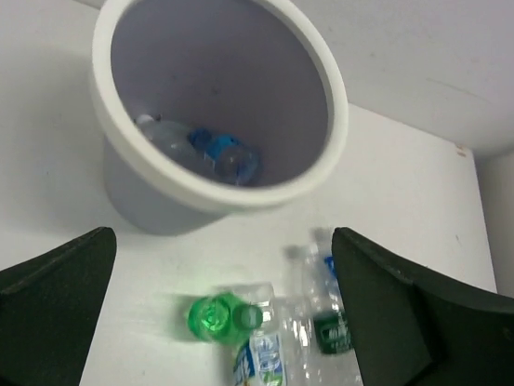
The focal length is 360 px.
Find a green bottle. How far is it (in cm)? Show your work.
Position in the image: (220, 319)
Edge pixels: (220, 342), (229, 292)
Size in the image = sqrt((229 - 220)**2 + (342 - 292)**2) = 51 px
True size ~ 5.8 cm
Depth = focal length * true size / size in the image = 360 * 5.8 / 51 = 40.9 cm
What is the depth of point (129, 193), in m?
0.399
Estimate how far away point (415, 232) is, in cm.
75.4
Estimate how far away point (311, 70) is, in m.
0.406
